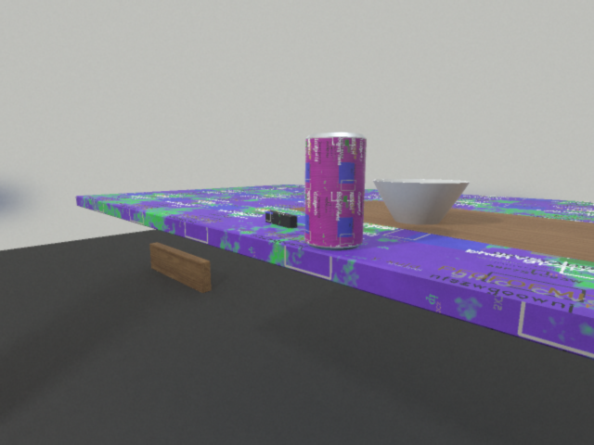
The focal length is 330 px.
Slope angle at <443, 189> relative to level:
62°
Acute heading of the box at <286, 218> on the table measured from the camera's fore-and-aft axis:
36°
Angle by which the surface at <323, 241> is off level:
89°
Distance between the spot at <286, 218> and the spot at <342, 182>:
0.16 m
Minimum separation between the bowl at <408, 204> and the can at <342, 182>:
0.12 m
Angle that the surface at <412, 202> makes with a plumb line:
31°
